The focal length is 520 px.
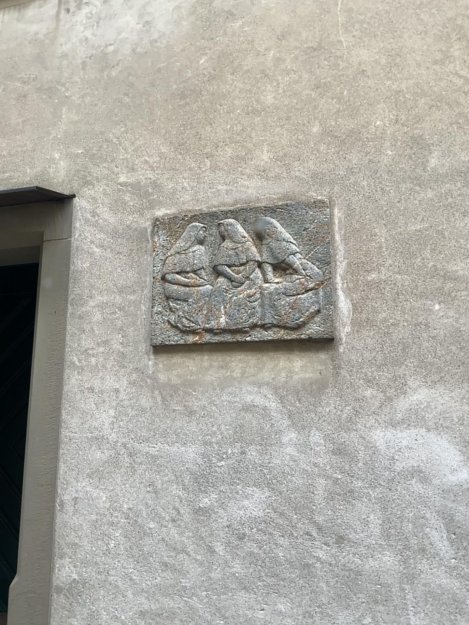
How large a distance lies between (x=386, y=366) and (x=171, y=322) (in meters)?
0.89

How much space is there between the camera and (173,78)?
249cm

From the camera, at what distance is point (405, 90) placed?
7.14ft

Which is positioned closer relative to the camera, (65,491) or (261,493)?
(261,493)

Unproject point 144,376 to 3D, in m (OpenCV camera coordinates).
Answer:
(-0.38, 0.30, 2.22)

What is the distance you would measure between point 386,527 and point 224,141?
1.72 meters

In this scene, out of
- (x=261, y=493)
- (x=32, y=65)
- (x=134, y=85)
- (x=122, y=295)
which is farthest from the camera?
(x=32, y=65)

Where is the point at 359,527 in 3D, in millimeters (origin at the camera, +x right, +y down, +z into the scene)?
(454, 802, 1882)

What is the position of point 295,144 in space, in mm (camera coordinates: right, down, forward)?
(270, -703, 2262)

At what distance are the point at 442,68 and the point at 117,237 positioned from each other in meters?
1.56

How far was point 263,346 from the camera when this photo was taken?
6.91ft

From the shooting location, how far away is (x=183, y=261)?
2248mm

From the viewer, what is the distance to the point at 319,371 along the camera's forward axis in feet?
6.68

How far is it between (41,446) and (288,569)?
3.80 feet

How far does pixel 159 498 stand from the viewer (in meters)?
2.09

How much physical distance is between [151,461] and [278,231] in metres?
1.08

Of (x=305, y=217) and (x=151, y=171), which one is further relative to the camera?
(x=151, y=171)

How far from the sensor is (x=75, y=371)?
2.30 meters

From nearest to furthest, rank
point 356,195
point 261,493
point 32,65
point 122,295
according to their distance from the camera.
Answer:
point 261,493 → point 356,195 → point 122,295 → point 32,65

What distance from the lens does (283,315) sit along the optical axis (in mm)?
2090

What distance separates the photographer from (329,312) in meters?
2.05

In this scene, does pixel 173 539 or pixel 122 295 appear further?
pixel 122 295

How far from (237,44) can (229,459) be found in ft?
6.16
